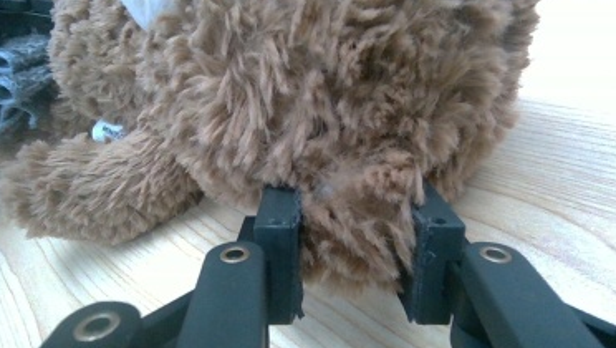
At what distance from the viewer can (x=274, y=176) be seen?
0.09 m

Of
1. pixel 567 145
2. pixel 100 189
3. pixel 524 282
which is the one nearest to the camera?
pixel 524 282

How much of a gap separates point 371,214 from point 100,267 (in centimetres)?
17.3

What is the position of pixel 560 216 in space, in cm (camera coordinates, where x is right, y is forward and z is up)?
(8.2, 11.5, -1.4)

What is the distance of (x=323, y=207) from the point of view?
0.269ft

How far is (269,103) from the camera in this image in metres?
0.08

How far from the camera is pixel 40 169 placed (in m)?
0.17

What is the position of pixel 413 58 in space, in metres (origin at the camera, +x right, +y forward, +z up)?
(0.023, 0.077, 0.025)

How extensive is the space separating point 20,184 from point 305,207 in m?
0.17

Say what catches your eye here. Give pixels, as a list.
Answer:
- grey cloth [2, 88]

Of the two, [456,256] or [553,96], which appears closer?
[456,256]

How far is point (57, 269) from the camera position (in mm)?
206

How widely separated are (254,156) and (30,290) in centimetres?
19.6

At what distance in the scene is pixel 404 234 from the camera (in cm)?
7.7

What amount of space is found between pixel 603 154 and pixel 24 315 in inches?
10.75

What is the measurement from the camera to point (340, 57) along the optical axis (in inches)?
3.07

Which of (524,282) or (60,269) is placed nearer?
(524,282)

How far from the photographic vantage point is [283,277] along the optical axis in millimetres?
75
